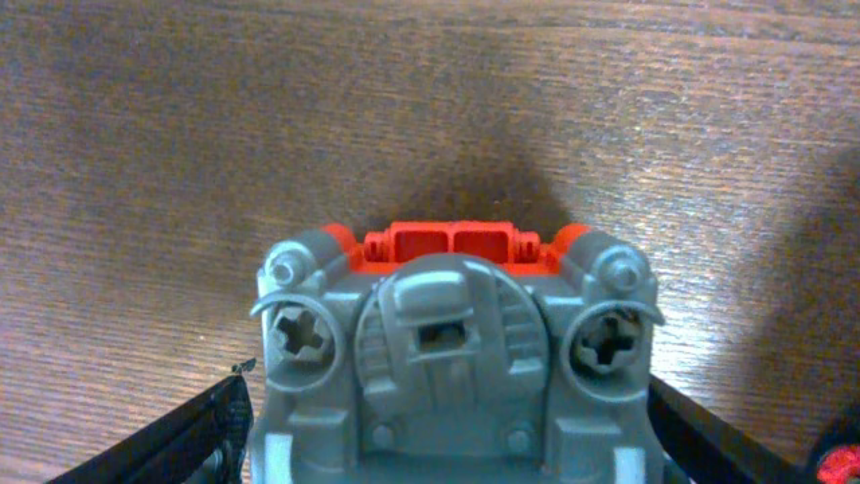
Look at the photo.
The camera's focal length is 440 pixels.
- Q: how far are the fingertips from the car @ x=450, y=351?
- roughly 0.032 metres
